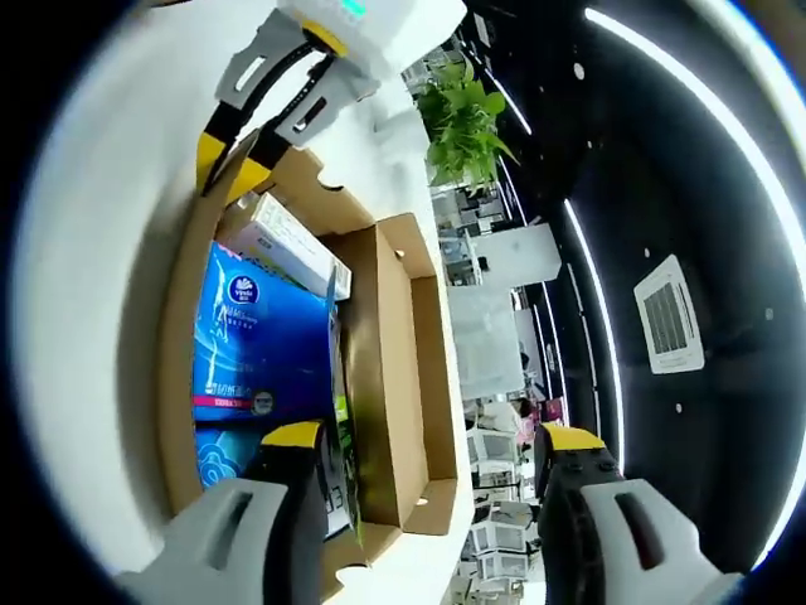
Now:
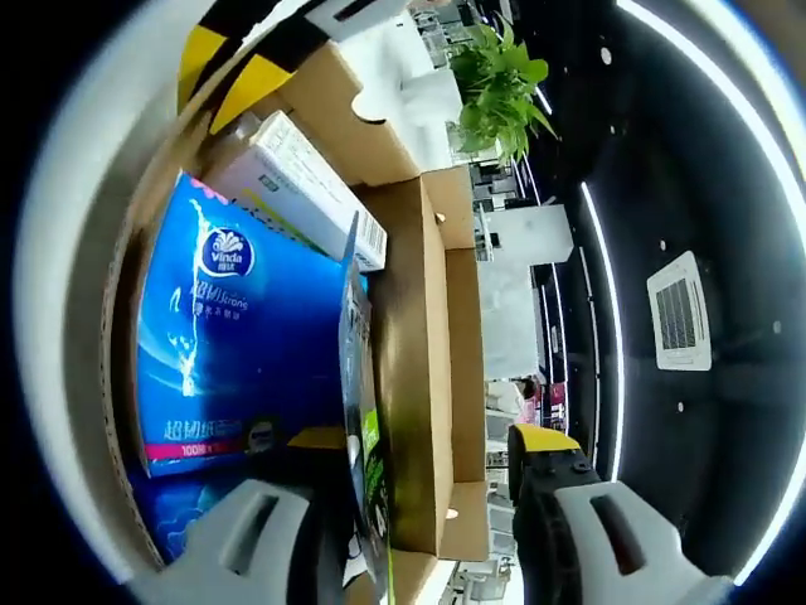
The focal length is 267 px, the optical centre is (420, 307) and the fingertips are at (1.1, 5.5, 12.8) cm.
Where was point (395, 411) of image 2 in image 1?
[357, 401]
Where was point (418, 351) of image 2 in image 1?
[373, 356]
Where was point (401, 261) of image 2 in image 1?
[362, 291]
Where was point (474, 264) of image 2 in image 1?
[436, 289]
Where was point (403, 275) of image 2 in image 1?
[363, 301]
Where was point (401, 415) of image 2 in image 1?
[362, 404]
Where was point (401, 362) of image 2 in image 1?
[359, 364]
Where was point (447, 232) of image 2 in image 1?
[410, 264]
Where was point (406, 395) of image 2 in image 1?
[365, 389]
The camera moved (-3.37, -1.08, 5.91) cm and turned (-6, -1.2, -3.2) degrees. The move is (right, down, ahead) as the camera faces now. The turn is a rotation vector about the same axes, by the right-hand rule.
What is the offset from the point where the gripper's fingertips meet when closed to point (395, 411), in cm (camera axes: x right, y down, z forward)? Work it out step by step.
In image 1: (357, 401)
Lens distortion: small
Corrected for the turn = (357, 401) rotated by (6, 1.2, 3.2) degrees = (360, 367)
Parallax in y = 367 - 411 = -44 px
Pixels from centre = 367 - 307 = 60 px
Depth = (focal length · move down - pixels from centre · move ahead) / parallax = (267 · (-1.08) - 60 · 5.91) / (-44) = (-288.36 - 354.6) / (-44) = -642.96 / (-44) = 14.6 cm
Right of the camera ≈ -1.5 cm
Down from the camera ≈ 6.0 cm
From the fingertips = (right, down, depth) - fingertips = (-1.5, 6.0, 14.6) - (1.1, 5.5, 12.8) = (-2.6, 0.5, 1.8) cm
Between the fingers? no
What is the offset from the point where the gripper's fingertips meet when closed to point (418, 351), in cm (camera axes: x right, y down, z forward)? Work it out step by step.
In image 1: (373, 356)
Lens distortion: small
Corrected for the turn = (373, 356) rotated by (6, 1.2, 3.2) degrees = (377, 325)
Parallax in x = 377 - 418 = -41 px
Pixels from centre = 377 - 420 = -43 px
Depth = (focal length · move right - pixels from centre · move ahead) / parallax = (267 · (-3.37) - (-43) · 5.91) / (-41) = (-899.79 - (-254.13)) / (-41) = -645.66 / (-41) = 15.7 cm
Right of the camera = (x - centre x) · depth / focal length = (418 - 420) · 15.7 / 267 = -0.1 cm
Down from the camera = (y - centre y) · depth / focal length = (351 - 307) · 15.7 / 267 = 2.6 cm
From the fingertips = (right, down, depth) - fingertips = (-0.1, 2.6, 15.7) - (1.1, 5.5, 12.8) = (-1.2, -2.9, 2.9) cm
Between the fingers? no
